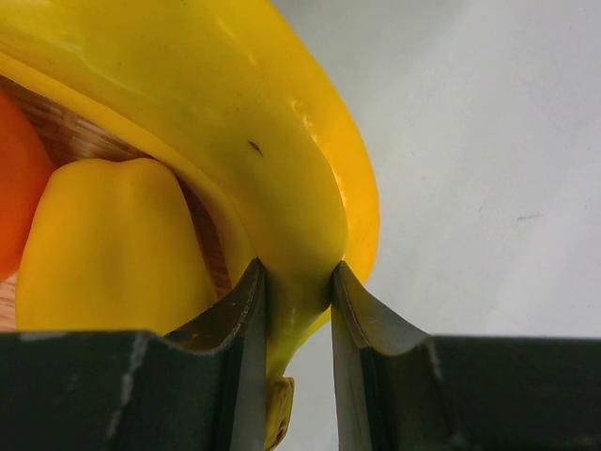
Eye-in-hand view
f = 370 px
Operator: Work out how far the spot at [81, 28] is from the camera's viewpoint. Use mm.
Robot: Approximately 87 mm.
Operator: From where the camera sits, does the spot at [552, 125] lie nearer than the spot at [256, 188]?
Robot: no
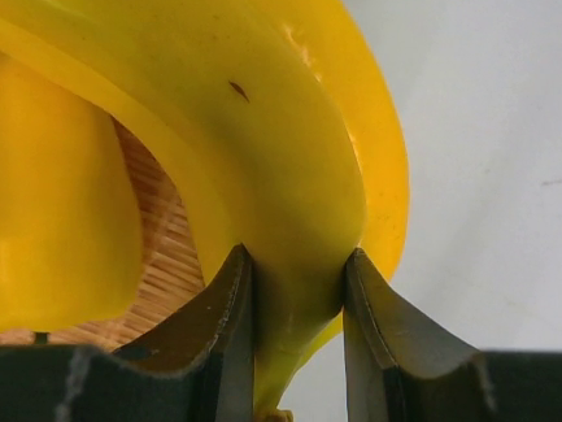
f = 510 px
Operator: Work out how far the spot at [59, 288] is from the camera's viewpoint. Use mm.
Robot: Approximately 144 mm.
